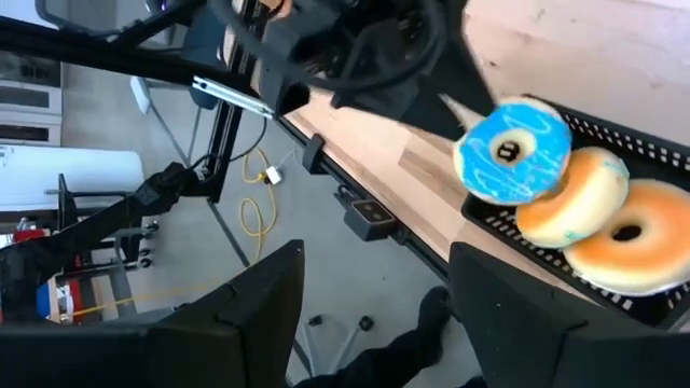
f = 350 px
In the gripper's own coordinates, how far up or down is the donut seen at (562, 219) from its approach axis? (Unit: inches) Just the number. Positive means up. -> -1.6
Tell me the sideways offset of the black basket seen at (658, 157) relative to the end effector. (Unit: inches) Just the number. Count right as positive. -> +8.0
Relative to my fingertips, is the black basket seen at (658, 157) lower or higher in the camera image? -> higher
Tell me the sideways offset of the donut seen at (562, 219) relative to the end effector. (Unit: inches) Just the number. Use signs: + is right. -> +5.3
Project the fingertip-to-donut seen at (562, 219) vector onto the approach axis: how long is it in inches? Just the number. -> 4.7
